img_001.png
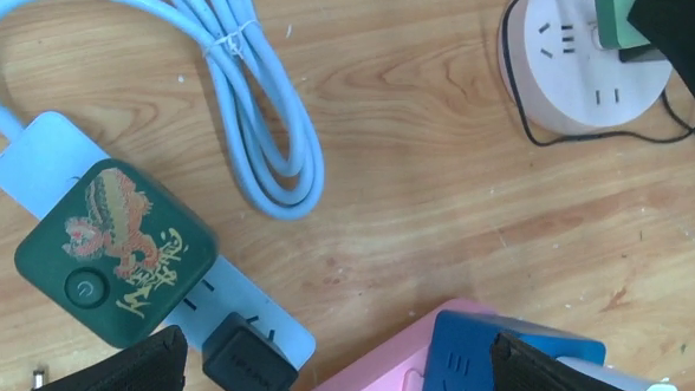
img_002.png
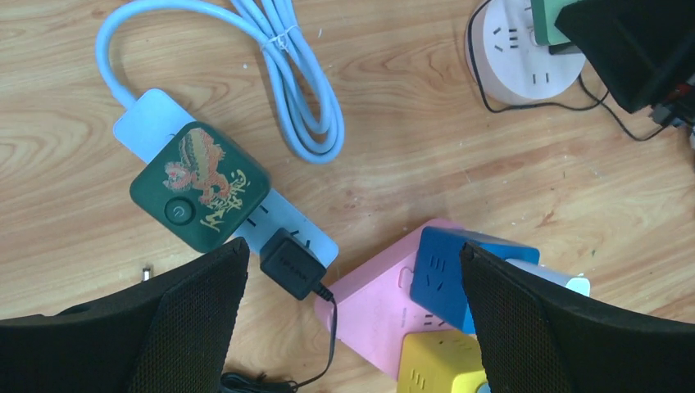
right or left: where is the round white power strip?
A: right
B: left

A

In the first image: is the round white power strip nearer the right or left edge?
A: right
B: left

A

